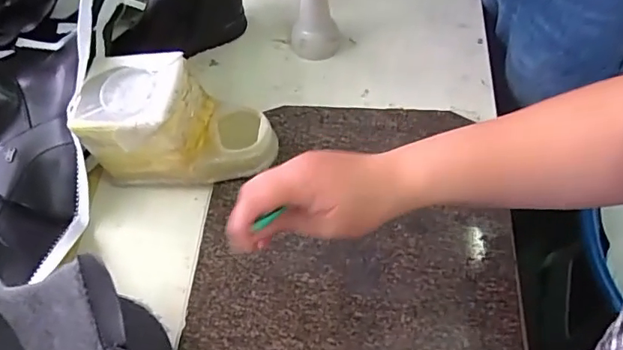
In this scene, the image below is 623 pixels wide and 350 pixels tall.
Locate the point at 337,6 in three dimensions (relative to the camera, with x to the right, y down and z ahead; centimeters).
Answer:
(4.0, -26.0, 77.9)

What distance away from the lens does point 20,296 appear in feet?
1.28

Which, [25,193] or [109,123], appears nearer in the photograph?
[109,123]

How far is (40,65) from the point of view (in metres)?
0.69

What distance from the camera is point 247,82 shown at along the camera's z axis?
706mm

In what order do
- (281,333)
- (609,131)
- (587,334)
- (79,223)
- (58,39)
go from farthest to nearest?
(587,334)
(58,39)
(79,223)
(281,333)
(609,131)

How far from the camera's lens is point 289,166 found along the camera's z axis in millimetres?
376

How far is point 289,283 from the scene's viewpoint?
54.3 centimetres

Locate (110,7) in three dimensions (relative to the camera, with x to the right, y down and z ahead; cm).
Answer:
(-25.5, -21.2, 63.7)

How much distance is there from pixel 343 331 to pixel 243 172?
0.21 metres

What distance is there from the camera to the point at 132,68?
0.57 meters

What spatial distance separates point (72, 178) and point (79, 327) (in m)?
0.29

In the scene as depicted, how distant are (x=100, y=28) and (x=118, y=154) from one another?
6.78 inches

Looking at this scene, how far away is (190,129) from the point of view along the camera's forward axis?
569 mm

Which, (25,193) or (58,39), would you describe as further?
(58,39)

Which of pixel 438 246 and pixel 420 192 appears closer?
pixel 420 192

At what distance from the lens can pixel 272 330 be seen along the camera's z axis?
518 millimetres

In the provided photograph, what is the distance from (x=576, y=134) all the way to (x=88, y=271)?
0.36m

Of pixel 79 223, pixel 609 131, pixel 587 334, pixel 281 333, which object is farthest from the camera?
pixel 587 334

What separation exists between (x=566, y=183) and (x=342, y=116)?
1.069ft

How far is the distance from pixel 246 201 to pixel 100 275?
120 mm

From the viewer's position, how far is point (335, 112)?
0.66 meters

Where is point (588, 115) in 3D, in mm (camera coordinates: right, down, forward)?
(193, -41, 357)
